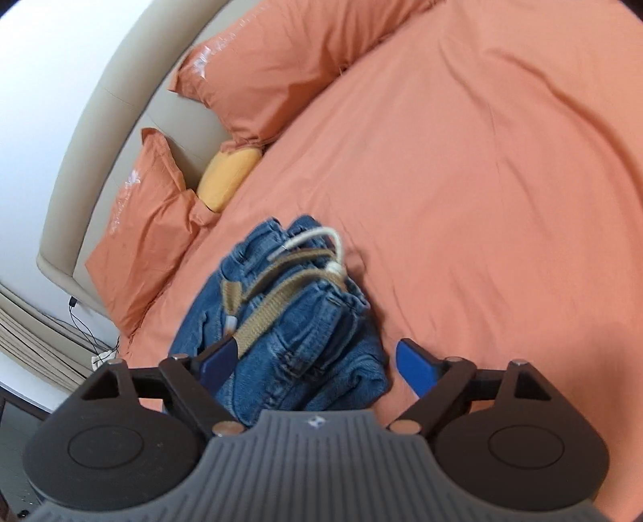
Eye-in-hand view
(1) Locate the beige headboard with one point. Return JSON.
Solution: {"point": [93, 120]}
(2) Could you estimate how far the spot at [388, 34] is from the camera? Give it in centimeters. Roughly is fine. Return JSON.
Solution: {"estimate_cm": 53}
